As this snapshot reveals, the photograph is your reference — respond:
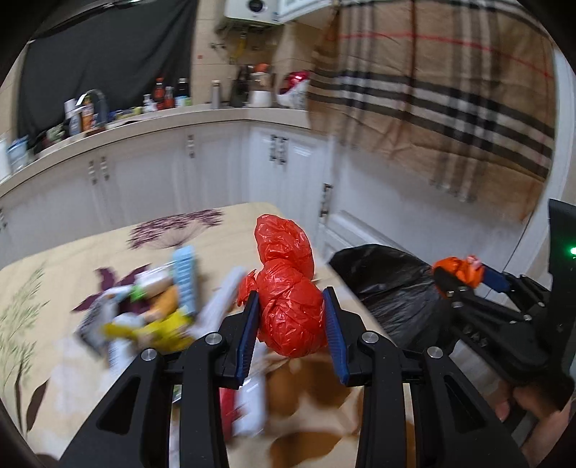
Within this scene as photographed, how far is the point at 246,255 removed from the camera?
282 mm

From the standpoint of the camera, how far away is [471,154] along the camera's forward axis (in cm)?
27.1

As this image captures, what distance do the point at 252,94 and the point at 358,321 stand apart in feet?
4.443

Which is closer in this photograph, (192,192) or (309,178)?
(309,178)

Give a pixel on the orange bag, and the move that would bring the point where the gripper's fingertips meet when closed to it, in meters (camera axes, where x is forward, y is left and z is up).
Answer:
(459, 270), offset (0.027, -0.154, 0.008)

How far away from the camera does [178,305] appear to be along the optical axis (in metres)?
0.190

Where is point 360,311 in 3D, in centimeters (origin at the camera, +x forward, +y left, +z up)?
(21.7, -7.3, -7.4)

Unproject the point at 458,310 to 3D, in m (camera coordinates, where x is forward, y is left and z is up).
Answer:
(0.105, -0.105, -0.043)

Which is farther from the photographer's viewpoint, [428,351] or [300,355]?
[300,355]

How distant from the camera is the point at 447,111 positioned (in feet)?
0.898

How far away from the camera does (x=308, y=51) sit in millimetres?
1045

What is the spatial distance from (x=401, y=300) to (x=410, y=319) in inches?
1.83

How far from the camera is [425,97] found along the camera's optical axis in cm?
29.7

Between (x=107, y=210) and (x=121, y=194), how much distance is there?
11.3 centimetres

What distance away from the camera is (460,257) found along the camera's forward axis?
38.6 centimetres

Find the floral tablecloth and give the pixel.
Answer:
[43,288]

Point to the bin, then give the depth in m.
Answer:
[389, 277], 0.452 m

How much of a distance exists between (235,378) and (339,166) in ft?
2.122

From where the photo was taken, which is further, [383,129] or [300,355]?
[383,129]

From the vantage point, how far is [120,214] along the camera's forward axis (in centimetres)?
84.5

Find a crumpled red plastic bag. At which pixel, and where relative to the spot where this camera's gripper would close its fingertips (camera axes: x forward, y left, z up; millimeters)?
(290, 288), offset (-18, 0, 11)
